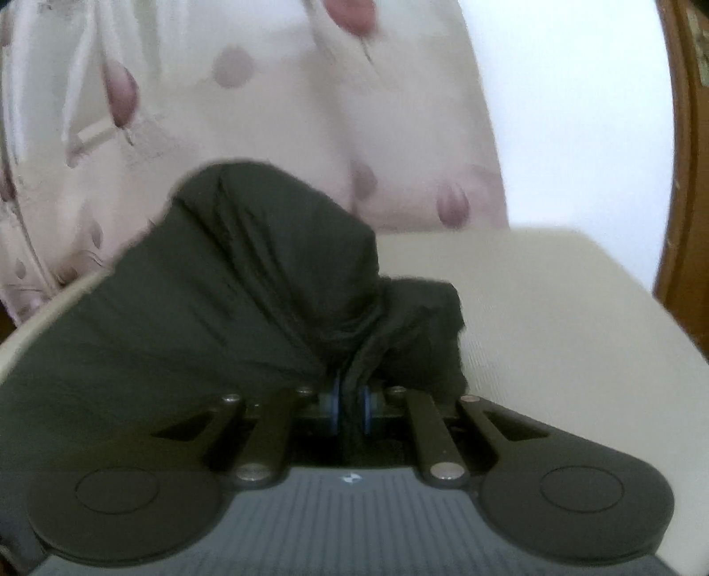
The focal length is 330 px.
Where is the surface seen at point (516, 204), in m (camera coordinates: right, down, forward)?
(0.284, -0.144, 0.487)

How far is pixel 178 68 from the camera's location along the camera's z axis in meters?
0.411

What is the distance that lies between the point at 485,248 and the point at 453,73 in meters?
0.270

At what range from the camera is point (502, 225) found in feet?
1.660

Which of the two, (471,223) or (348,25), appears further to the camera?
(471,223)

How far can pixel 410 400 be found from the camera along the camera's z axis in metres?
0.085

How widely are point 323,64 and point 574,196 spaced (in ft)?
1.536

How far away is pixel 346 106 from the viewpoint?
424 mm

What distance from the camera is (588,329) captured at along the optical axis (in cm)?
25.8

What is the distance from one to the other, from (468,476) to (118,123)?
65.5cm

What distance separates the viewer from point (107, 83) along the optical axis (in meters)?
0.376

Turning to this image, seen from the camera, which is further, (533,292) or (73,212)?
(73,212)

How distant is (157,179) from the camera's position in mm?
516

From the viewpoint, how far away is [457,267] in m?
0.409

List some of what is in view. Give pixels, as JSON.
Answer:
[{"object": "garment", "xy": [248, 284]}]

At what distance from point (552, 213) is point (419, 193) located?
24.3cm

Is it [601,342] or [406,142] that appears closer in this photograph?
[601,342]

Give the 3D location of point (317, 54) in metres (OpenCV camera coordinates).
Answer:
(-0.046, -0.362, 0.409)
